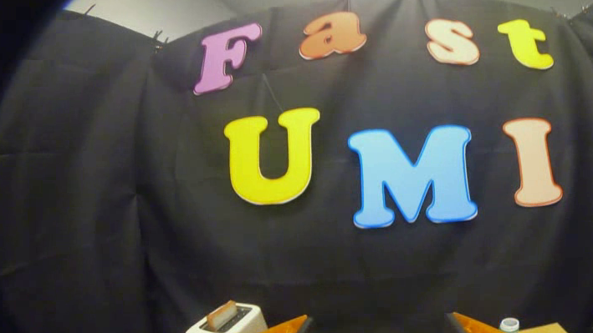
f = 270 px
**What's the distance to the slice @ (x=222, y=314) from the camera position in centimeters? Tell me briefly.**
The slice @ (x=222, y=314) has a depth from the camera of 52.8 centimetres.

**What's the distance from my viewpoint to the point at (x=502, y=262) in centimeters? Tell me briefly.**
In camera coordinates, the point at (x=502, y=262) has a depth of 54.9 centimetres.

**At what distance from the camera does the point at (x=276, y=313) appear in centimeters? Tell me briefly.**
The camera is separated from the point at (x=276, y=313) by 73.6 centimetres.

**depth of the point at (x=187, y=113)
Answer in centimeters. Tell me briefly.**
In camera coordinates, the point at (x=187, y=113) has a depth of 91.4 centimetres.

